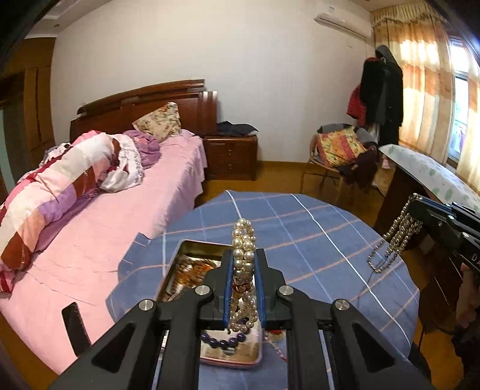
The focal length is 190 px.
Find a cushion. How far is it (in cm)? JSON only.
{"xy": [162, 122], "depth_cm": 150.1}
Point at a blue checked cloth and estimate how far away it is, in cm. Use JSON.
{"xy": [320, 245], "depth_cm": 38.2}
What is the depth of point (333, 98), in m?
1.82
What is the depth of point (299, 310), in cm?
6.5
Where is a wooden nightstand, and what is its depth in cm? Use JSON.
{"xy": [230, 156], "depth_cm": 179.3}
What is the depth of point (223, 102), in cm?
183.0
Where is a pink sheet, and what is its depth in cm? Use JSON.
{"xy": [179, 168], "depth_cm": 109.9}
